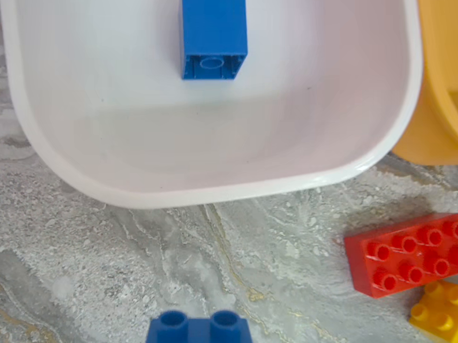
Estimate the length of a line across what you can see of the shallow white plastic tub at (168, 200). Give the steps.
True span ~ 16.2 cm
Edges: (6, 67), (423, 67)
Span in pixels = 423 - 6 = 417 px
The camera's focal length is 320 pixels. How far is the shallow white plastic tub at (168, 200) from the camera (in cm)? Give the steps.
Distance = focal length * true span / span in pixels = 320 * 16.2 / 417 = 12.4 cm
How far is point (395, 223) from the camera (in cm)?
19.9
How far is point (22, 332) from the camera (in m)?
0.175
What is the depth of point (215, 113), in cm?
18.6
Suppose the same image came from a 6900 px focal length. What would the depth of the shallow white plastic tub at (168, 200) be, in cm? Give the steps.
Distance = focal length * true span / span in pixels = 6900 * 16.2 / 417 = 268.1 cm
